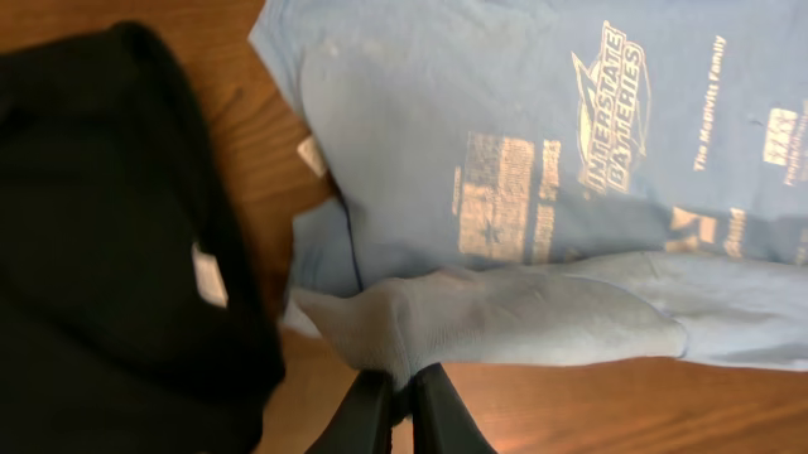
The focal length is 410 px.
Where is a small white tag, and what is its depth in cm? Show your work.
Position in the image: (206, 265)
Endpoints: (199, 248), (216, 306)
Apparent size = sqrt((216 - 199)^2 + (306 - 248)^2) = 60 px
Real size ≈ 3.2 cm
Distance = focal length * real size / apparent size = 410 * 3.2 / 60 = 21.9 cm
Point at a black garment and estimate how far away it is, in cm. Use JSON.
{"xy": [142, 370], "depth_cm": 21.4}
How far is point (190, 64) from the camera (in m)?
0.29
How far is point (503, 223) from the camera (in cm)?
30.6
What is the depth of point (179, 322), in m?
0.22
